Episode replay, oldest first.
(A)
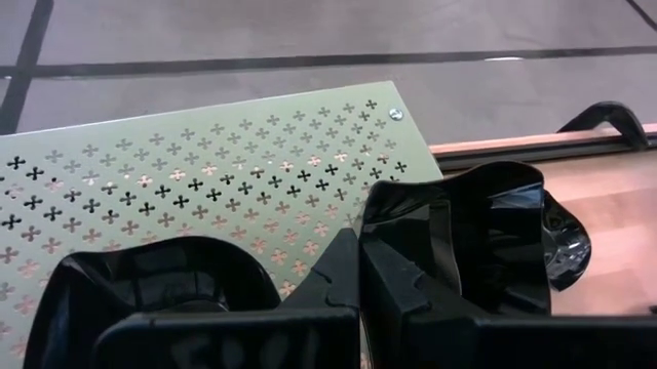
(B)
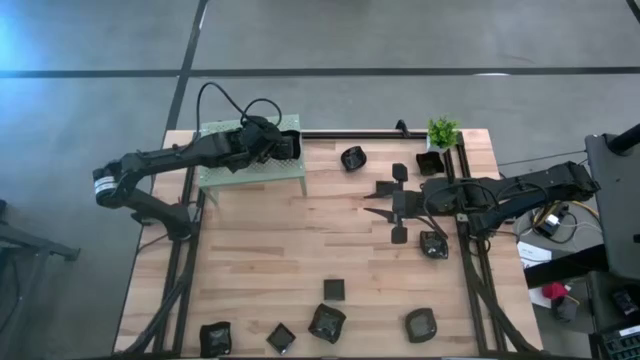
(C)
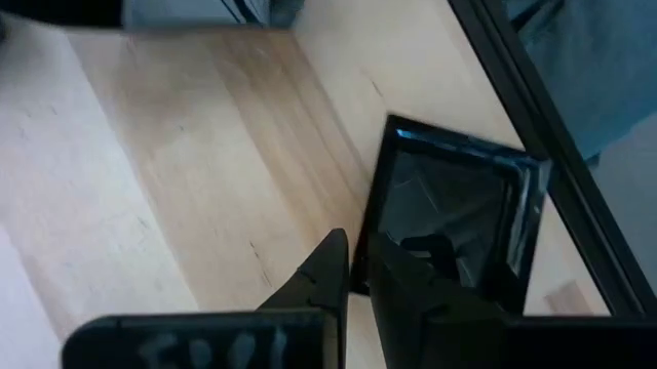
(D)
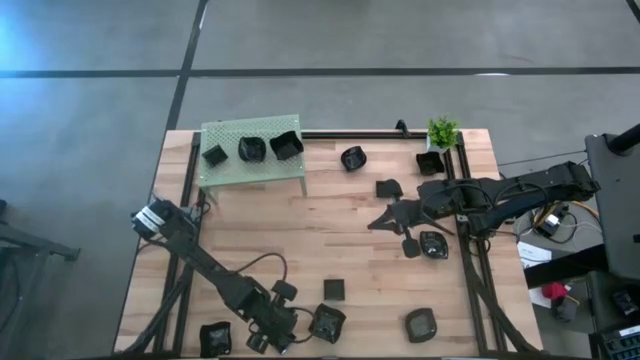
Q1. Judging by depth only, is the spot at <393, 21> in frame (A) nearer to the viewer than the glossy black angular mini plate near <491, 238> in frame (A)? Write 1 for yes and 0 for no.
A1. 0

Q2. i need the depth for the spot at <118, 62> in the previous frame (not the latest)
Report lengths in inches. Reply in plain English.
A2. Somewhere near 4.8 inches.

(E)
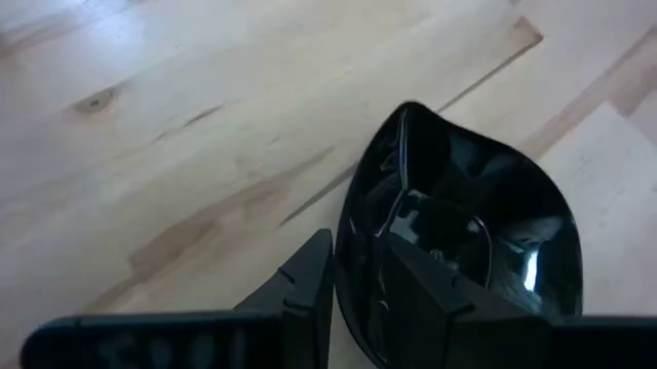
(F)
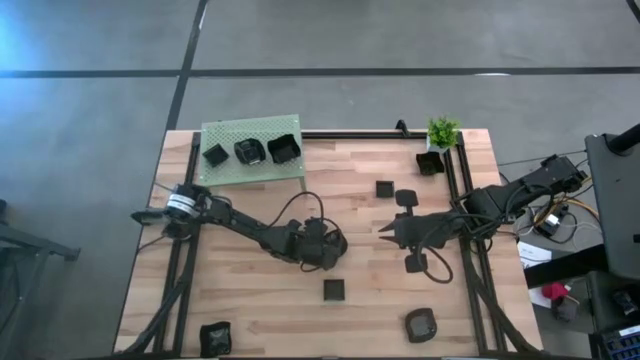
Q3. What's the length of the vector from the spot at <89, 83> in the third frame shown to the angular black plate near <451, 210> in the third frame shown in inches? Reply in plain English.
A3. I get 5.6 inches.

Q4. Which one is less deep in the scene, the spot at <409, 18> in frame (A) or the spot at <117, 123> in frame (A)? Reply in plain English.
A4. I'd say the spot at <117, 123> in frame (A).

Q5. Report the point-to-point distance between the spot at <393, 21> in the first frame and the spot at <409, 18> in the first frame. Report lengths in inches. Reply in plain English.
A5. That's roughly 5.2 inches.

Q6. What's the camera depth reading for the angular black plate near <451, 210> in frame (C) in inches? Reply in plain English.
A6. Close to 5.0 inches.

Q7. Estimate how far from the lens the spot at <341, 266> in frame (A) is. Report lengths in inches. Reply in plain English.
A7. Approximately 3.1 inches.

